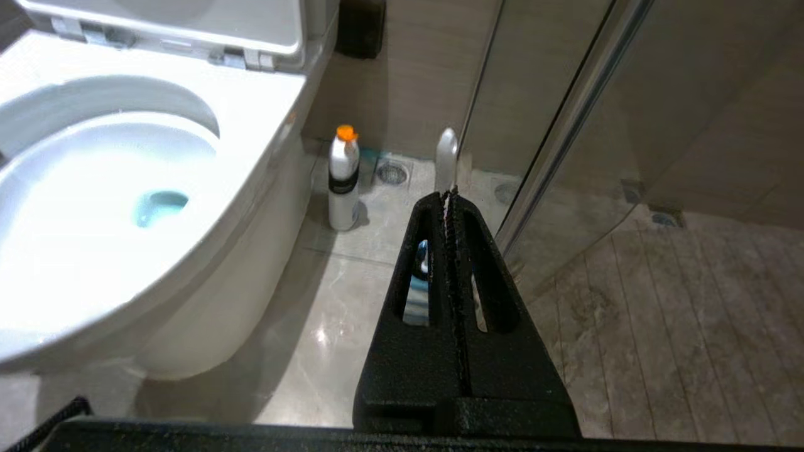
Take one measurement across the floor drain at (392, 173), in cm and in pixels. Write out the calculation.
Real span ≈ 8.2 cm
Edges: (376, 173), (407, 173)
Span in the image = 407 - 376 = 31 px
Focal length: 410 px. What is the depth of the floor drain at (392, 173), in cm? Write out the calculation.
Depth = focal length * real span / span in the image = 410 * 8.2 / 31 = 108.5 cm
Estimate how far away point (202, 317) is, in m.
0.62
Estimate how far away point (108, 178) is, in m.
0.62
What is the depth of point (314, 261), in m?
0.89
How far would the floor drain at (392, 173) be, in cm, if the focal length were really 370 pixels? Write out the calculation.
Depth = focal length * real span / span in the image = 370 * 8.2 / 31 = 97.9 cm
